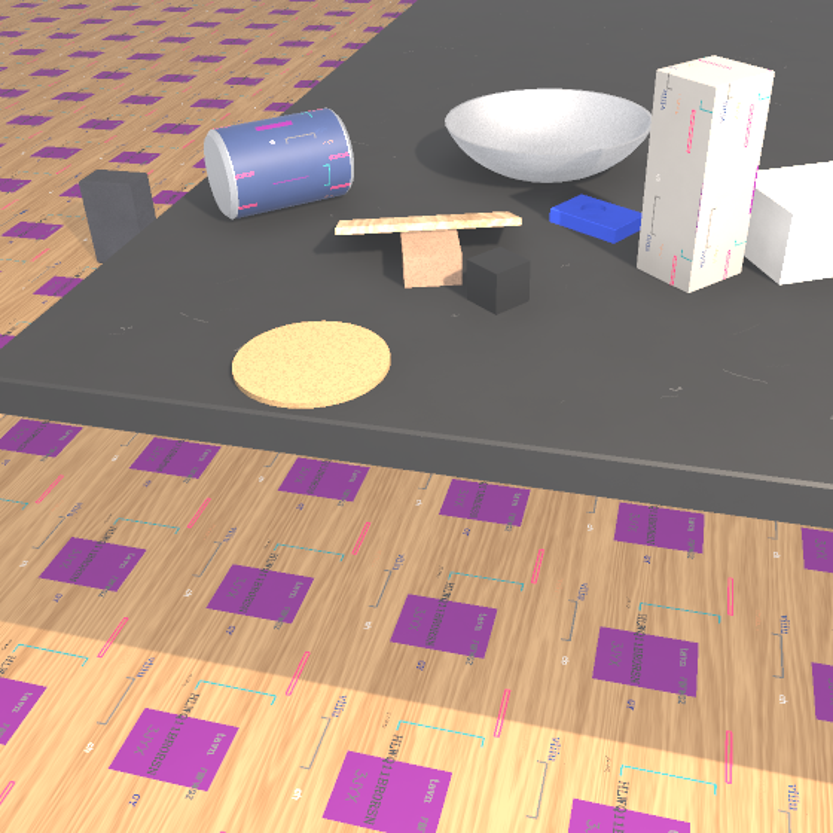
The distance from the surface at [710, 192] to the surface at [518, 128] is 13.5 in.
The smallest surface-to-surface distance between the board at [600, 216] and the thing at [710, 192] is 1.7 in.
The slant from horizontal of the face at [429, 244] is 0°.
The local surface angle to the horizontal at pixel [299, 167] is 80°.
